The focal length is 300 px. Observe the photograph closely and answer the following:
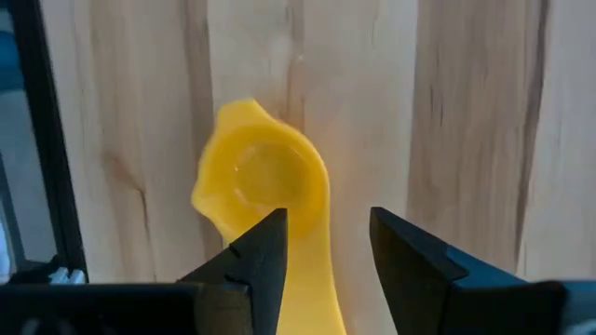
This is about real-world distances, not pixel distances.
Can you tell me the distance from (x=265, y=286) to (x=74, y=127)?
160 mm

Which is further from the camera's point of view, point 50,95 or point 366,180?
point 50,95

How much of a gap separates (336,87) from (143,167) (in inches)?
4.29

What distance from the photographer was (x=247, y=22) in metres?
0.13

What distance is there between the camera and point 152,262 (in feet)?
0.56

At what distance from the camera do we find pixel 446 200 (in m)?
0.12

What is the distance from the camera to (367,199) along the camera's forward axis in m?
0.13

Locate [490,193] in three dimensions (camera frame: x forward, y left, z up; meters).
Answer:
(0.119, -0.074, -0.010)

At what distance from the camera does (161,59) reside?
14.3 cm

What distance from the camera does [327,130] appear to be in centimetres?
13.1

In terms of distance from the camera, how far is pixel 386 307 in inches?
5.53

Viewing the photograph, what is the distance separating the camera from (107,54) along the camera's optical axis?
5.91 inches

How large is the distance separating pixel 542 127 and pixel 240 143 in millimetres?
114

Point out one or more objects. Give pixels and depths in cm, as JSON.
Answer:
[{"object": "yellow cup", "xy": [264, 182], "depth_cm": 12.9}]

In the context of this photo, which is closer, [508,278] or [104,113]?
[508,278]

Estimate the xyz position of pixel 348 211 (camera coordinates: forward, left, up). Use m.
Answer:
(0.136, -0.020, -0.019)

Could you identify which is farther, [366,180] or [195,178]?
[195,178]

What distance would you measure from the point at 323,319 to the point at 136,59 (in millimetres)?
151
